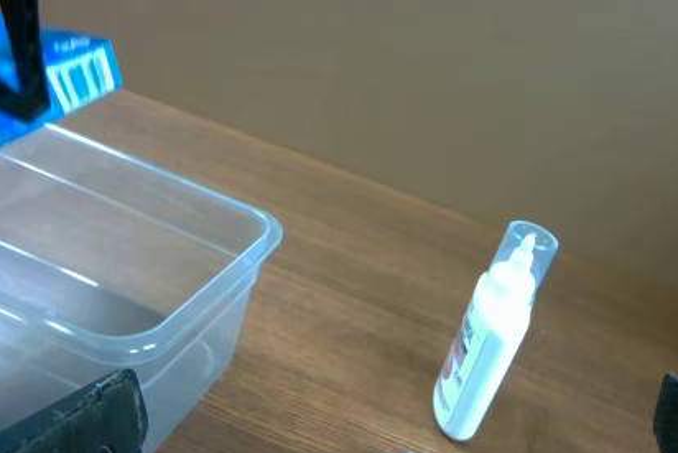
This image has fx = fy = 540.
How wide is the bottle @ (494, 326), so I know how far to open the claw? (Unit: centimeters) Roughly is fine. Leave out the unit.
4
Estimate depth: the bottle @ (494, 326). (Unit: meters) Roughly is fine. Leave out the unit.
0.30
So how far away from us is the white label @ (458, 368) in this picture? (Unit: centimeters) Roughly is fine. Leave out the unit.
32
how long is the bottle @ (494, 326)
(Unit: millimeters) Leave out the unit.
141
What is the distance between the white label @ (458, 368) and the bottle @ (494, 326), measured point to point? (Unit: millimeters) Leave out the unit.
46
